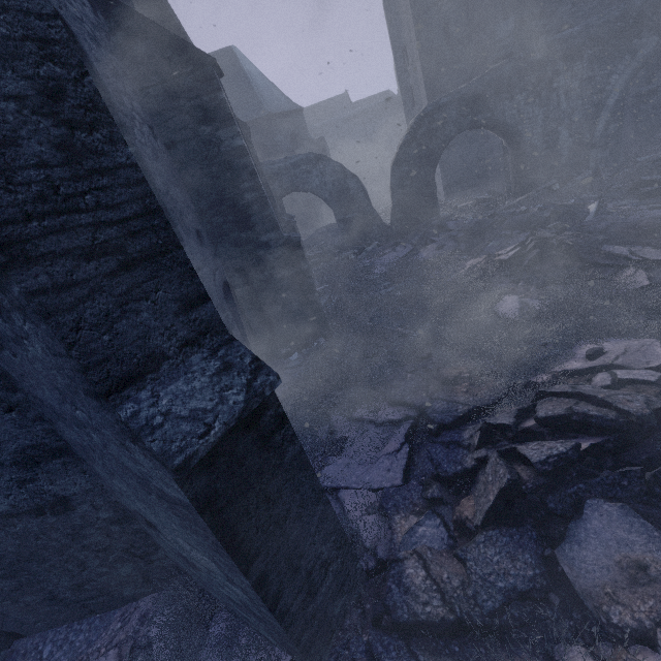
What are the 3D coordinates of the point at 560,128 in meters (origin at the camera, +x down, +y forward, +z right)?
(-6.50, 10.63, 7.39)

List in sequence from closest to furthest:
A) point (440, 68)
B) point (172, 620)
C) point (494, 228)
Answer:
point (172, 620), point (494, 228), point (440, 68)

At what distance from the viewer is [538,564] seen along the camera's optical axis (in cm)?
205

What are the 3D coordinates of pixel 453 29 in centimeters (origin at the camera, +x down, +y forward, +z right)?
(-1329, 1459, 545)

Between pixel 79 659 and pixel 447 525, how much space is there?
11.1 ft

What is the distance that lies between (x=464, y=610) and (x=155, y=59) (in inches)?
283

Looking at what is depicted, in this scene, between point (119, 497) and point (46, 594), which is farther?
point (46, 594)

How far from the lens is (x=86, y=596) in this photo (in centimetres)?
307

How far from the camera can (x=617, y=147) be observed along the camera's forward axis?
10953 millimetres

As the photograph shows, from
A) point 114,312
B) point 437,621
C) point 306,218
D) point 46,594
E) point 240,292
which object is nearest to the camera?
point 114,312

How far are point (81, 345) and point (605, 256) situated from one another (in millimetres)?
6665

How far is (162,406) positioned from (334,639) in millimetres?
1885

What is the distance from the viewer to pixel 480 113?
34.1ft

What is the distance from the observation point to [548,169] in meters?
11.1

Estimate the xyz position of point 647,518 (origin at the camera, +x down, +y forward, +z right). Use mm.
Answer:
(1103, 1934, 1852)

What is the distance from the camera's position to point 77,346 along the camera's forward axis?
4.03ft

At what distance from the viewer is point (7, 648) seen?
3.15m

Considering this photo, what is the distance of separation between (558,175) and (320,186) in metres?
8.13

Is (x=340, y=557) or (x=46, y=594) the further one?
(x=46, y=594)

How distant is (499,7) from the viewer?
12641 millimetres

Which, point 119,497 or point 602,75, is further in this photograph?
point 602,75

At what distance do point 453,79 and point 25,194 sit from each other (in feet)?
63.1

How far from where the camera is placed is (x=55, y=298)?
118 centimetres
